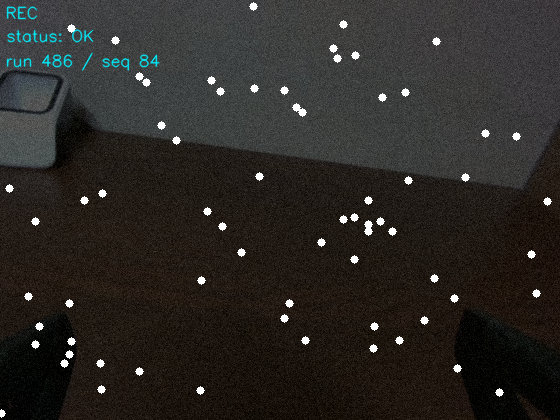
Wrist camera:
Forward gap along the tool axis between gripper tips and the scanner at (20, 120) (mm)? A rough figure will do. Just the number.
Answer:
347
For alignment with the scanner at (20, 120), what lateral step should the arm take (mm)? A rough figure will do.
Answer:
270 left
